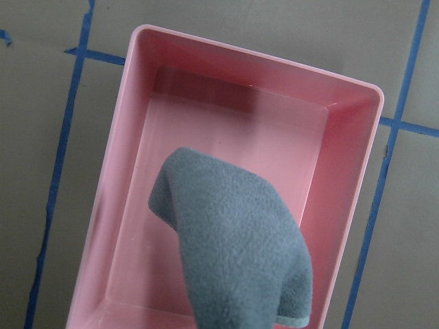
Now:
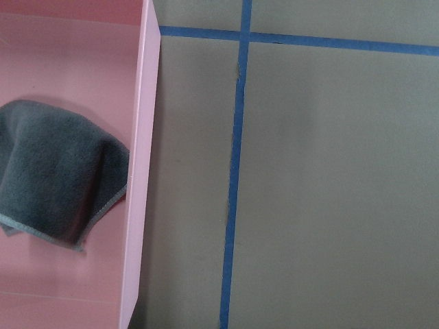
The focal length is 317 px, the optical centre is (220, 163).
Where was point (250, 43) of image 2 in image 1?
[399, 130]
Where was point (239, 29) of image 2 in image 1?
[392, 117]
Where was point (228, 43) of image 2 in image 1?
[382, 127]
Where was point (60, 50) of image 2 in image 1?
[245, 113]
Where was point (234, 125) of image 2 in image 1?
[375, 194]
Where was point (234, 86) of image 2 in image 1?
[381, 162]
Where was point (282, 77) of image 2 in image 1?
[419, 161]
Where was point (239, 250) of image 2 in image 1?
[361, 295]
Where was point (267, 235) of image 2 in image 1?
[385, 285]
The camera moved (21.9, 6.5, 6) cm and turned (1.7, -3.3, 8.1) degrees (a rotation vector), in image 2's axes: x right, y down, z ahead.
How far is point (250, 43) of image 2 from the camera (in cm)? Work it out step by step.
Same point in image 1: (399, 130)
Lens distortion: small
Corrected for the turn = (399, 130) rotated by (-1.7, 3.3, -8.1) degrees = (417, 112)
Disparity in x = 417 - 250 = 167 px
Pixels from centre = 417 - 220 = 197 px
Depth = (focal length * move right - pixels from centre * move ahead) / disparity = (317 * 21.9 - 197 * 6) / 167 = (6942.3 - 1182) / 167 = 5760.3 / 167 = 34.5 cm
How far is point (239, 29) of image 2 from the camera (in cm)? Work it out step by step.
Same point in image 1: (392, 117)
Lens distortion: small
Corrected for the turn = (392, 117) rotated by (-1.7, 3.3, -8.1) degrees = (408, 99)
Disparity in x = 408 - 239 = 169 px
Pixels from centre = 408 - 220 = 188 px
Depth = (focal length * move right - pixels from centre * move ahead) / disparity = (317 * 21.9 - 188 * 6) / 169 = (6942.3 - 1128) / 169 = 5814.3 / 169 = 34.4 cm
